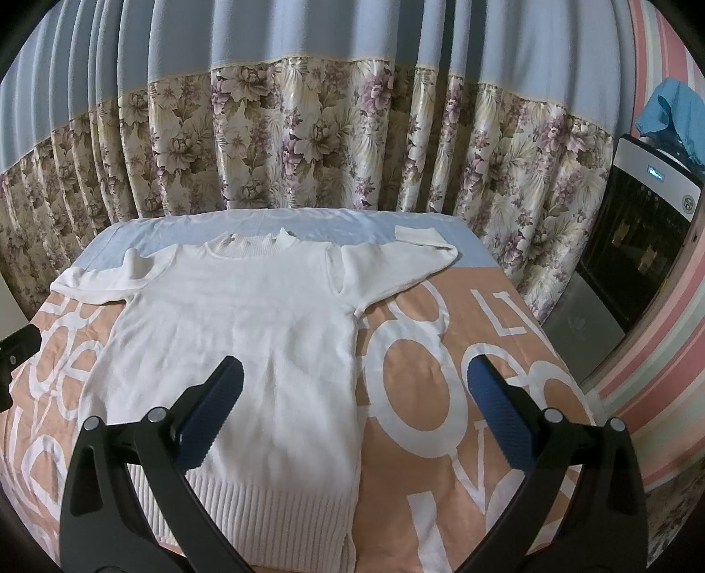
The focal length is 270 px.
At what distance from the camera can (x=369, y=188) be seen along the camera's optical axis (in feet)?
2.47

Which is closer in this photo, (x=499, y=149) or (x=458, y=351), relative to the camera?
(x=458, y=351)

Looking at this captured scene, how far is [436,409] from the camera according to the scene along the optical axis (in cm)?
28.1

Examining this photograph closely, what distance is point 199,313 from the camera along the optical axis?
1.180 feet

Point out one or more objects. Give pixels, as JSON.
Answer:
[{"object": "blue cloth", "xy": [674, 110]}, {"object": "striped wall", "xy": [651, 344]}]

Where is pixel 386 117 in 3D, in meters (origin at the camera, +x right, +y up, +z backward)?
(0.092, 0.443, -0.630)

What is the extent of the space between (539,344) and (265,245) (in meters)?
0.53

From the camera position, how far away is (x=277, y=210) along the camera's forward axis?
64.0 centimetres

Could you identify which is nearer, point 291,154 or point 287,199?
point 291,154

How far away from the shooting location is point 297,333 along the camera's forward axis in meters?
0.35

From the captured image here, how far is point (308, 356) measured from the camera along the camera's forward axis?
1.057ft

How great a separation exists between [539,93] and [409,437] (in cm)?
88.6

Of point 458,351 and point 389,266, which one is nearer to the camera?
point 458,351

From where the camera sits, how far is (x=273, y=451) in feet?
0.74

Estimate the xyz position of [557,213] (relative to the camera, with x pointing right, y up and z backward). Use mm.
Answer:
(643, 215, -655)

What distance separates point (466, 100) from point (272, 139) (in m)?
0.60

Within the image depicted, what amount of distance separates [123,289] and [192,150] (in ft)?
1.85

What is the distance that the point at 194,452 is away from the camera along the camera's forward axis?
0.06m
